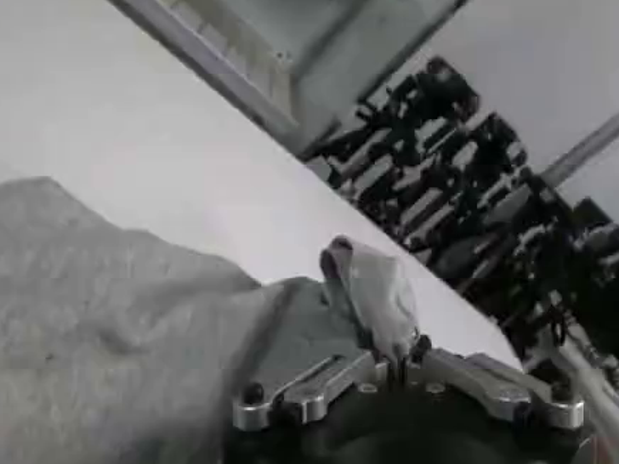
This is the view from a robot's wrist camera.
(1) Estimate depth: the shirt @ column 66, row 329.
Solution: Roughly 21.8 centimetres.
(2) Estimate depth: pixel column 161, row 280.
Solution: Roughly 27.3 centimetres.
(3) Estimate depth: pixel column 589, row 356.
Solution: Roughly 182.7 centimetres.
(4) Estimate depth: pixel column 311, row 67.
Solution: Roughly 121.2 centimetres.
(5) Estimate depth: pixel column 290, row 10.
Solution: Roughly 119.2 centimetres.
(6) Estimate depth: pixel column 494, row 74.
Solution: Roughly 154.7 centimetres.
